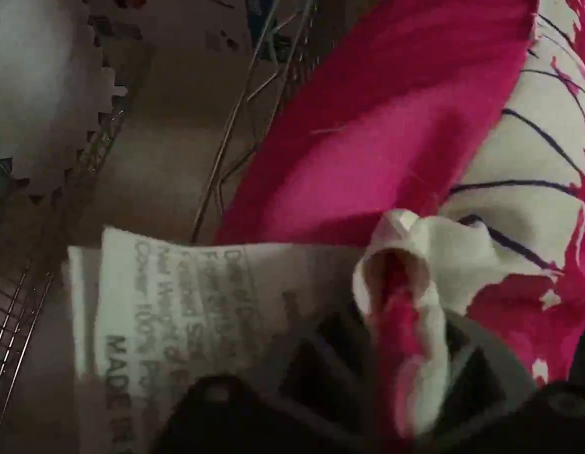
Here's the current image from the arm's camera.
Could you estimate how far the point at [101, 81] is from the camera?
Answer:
approximately 0.685 m
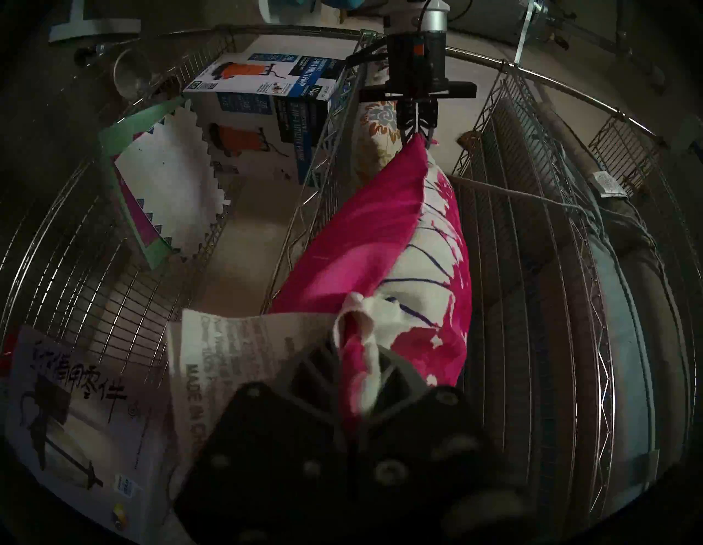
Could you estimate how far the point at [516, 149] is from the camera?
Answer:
approximately 0.529 m
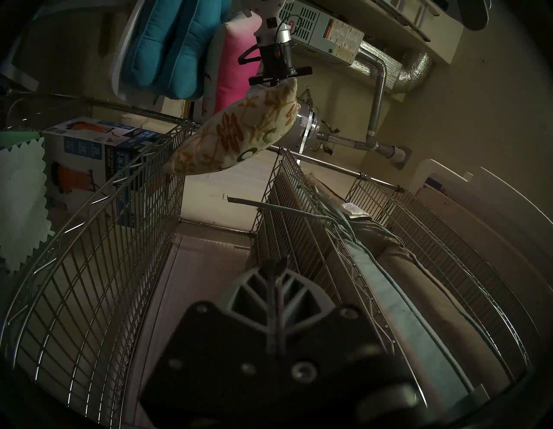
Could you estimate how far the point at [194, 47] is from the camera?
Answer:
approximately 0.525 m
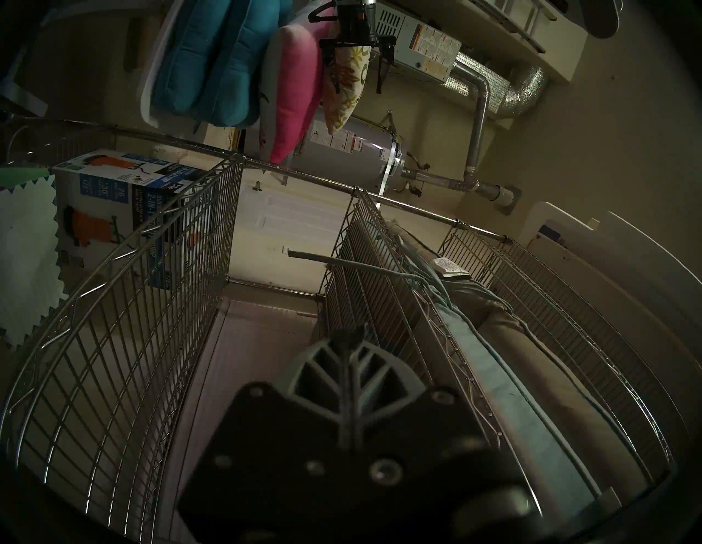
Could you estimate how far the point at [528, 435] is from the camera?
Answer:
approximately 0.222 m
